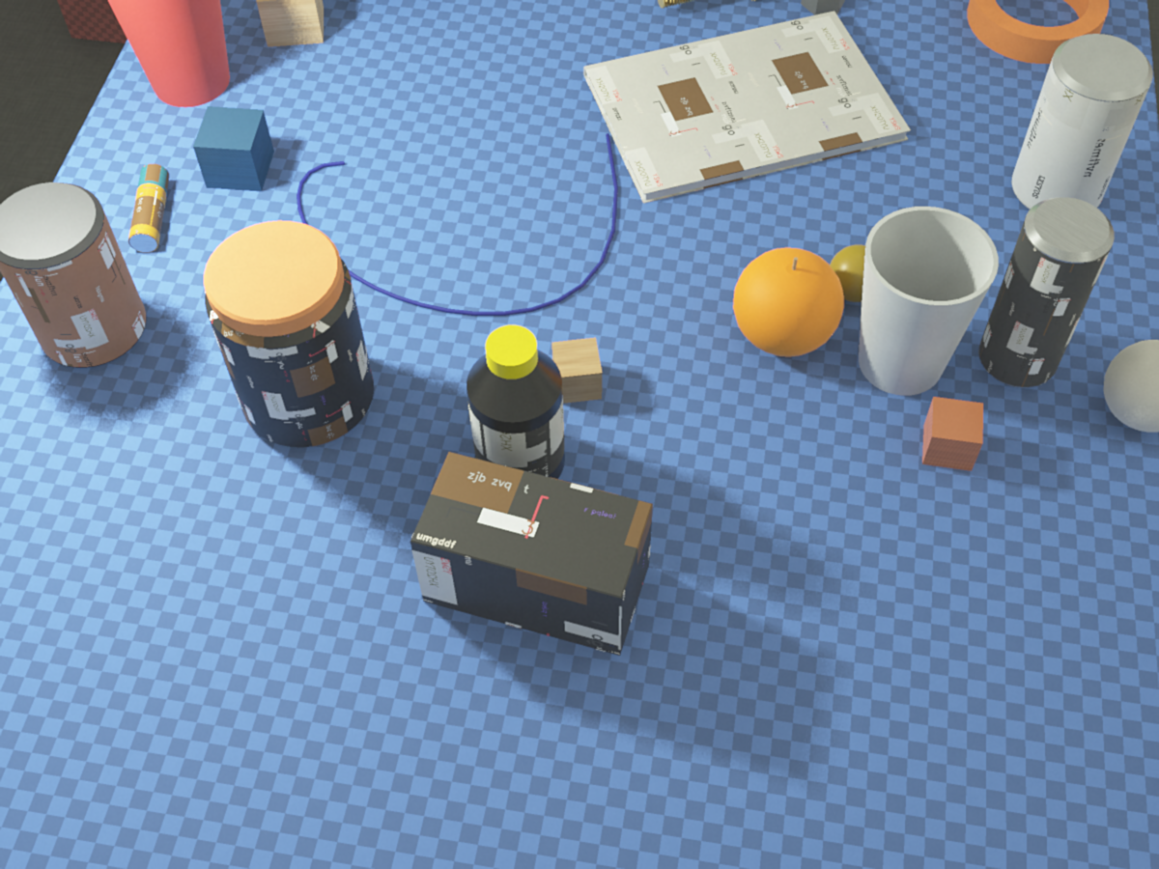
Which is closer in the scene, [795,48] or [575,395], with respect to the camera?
[575,395]

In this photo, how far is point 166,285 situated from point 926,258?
1.732ft

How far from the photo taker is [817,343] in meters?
0.930

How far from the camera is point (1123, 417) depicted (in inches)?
35.50

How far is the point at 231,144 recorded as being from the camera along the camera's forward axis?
1.023 meters

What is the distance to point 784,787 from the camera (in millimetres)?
790

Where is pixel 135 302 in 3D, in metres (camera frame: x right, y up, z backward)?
(-0.302, 0.090, -0.957)

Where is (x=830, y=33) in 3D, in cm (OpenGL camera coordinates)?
(20.2, 32.3, -113.3)

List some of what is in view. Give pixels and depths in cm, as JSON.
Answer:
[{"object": "battery", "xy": [149, 208], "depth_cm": 101.9}, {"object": "box", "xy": [533, 551], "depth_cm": 79.2}]

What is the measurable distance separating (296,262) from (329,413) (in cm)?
10.6

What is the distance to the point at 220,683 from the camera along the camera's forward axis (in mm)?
829

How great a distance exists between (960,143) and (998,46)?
11.2 centimetres

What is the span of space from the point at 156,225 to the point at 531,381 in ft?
1.173

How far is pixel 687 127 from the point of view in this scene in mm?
1073

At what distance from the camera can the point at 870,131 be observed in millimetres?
1069

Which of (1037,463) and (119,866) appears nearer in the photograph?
(119,866)

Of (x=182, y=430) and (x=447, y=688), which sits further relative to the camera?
(x=182, y=430)

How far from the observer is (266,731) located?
2.664 feet
